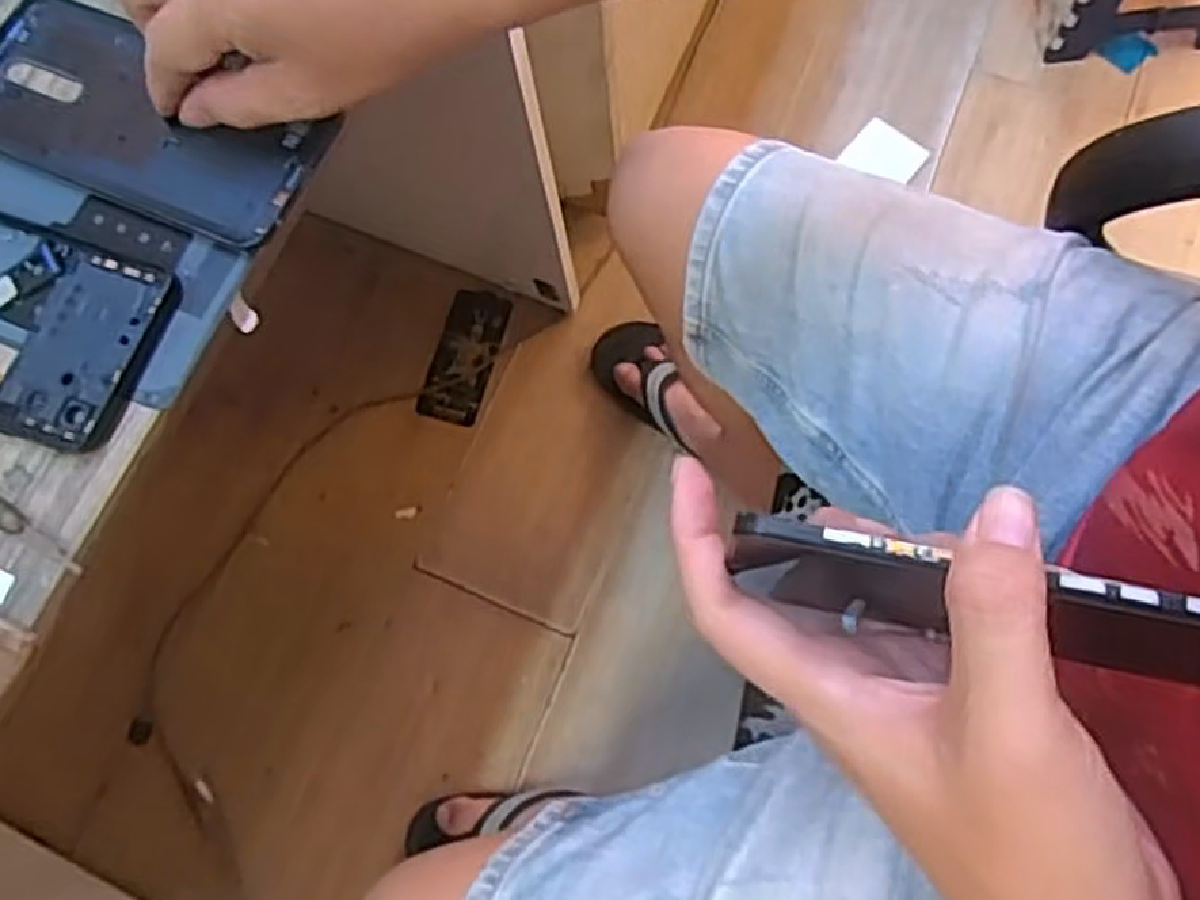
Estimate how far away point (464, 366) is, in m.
1.174
